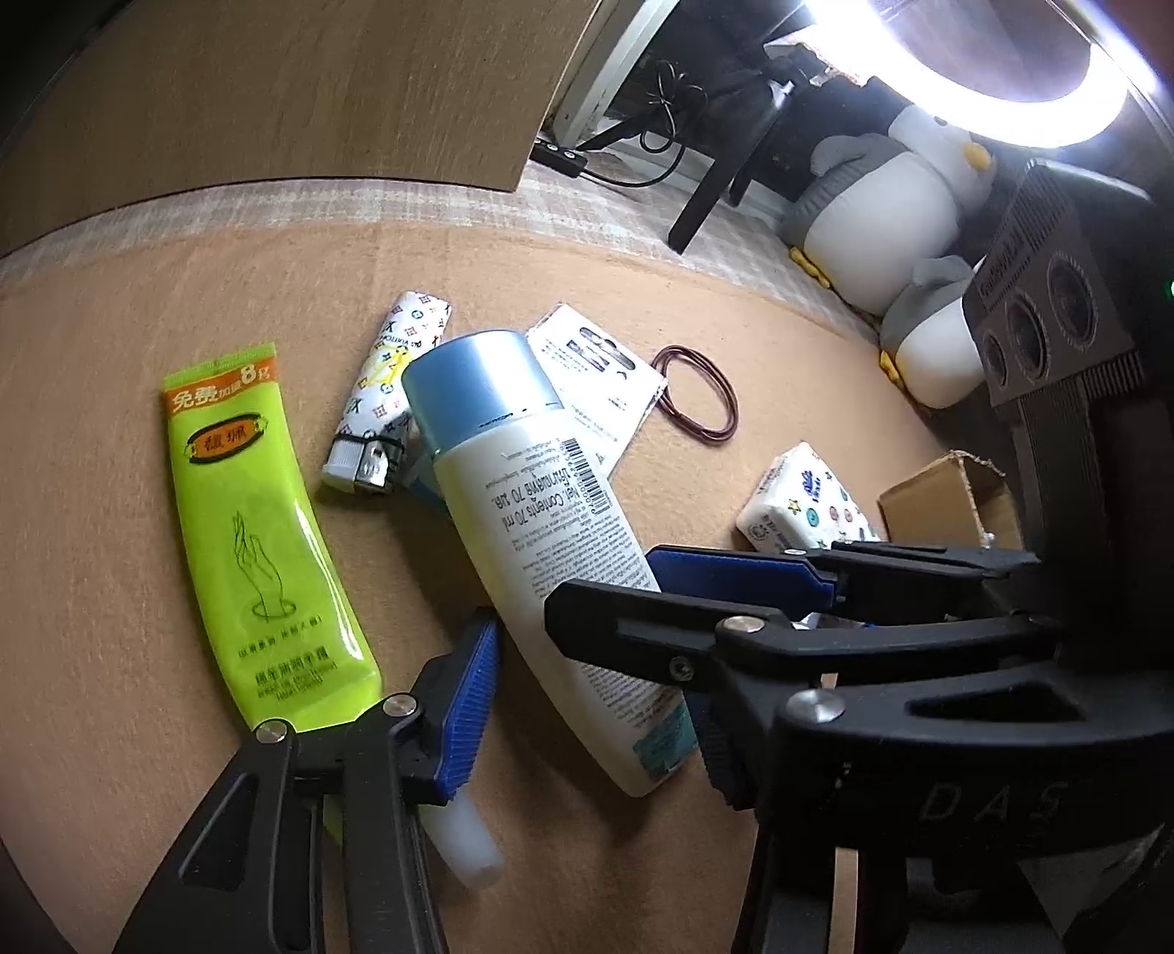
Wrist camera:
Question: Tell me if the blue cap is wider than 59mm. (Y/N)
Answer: N

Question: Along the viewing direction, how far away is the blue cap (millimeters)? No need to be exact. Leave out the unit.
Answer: 111

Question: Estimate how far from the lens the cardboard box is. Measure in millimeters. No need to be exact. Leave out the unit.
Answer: 198

